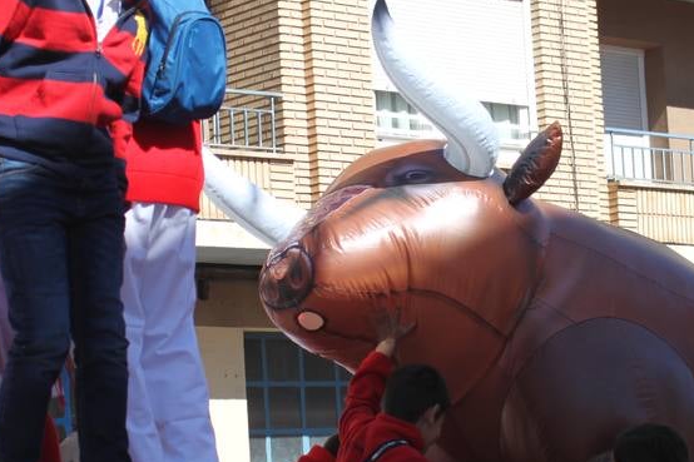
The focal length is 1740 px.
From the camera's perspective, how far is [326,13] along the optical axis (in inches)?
616

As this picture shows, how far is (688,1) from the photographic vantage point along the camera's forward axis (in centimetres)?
1951

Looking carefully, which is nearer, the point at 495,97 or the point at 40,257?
the point at 40,257

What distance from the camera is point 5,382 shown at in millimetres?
4272

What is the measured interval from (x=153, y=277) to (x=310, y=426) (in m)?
11.4

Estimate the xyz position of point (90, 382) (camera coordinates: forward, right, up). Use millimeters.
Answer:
(4350, -634, -376)

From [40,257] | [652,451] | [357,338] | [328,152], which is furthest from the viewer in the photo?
[328,152]

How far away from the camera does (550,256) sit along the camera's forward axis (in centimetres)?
612

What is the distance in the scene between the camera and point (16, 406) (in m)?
4.23

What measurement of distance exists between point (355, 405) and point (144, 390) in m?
1.06

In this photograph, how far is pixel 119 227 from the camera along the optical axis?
4481mm

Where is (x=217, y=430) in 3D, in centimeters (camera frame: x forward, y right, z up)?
(1586, -118, -181)

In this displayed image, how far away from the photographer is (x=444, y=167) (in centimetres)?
635

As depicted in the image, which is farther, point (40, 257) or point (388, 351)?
point (388, 351)

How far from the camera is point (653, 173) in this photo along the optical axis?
18634 mm

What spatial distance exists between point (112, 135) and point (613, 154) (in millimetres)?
14230

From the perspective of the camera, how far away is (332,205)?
616cm

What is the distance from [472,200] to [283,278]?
2.39ft

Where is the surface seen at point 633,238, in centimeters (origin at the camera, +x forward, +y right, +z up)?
(636, 105, -3)

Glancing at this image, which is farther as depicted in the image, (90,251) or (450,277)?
(450,277)

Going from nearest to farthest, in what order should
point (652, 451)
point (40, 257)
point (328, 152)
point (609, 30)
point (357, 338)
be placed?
point (40, 257) < point (652, 451) < point (357, 338) < point (328, 152) < point (609, 30)

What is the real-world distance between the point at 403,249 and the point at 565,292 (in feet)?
1.96

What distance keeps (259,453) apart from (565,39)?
510cm
